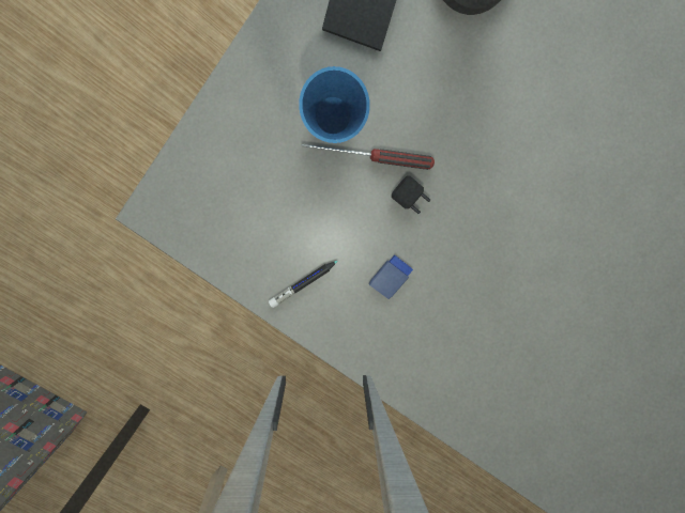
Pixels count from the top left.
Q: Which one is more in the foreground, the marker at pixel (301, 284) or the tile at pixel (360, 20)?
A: tile
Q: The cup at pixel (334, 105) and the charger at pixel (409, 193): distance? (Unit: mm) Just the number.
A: 135
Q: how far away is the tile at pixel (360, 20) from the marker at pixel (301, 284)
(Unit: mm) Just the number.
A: 311
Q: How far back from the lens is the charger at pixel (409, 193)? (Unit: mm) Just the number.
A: 421
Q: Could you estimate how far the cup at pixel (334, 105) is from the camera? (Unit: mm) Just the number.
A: 405
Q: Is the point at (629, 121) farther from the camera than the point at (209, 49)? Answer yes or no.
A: No.
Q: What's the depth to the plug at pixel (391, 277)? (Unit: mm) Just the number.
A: 462
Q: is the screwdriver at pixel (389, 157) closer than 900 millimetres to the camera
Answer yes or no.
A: Yes.
